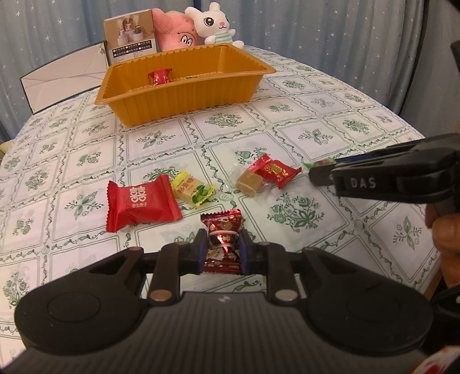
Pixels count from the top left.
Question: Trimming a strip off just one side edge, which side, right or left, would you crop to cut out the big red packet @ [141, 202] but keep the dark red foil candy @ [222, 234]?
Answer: Left.

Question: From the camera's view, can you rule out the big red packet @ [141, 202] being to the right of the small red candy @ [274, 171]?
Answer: Yes.

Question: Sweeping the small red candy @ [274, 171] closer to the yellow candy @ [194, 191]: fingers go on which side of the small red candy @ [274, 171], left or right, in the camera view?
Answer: Right.

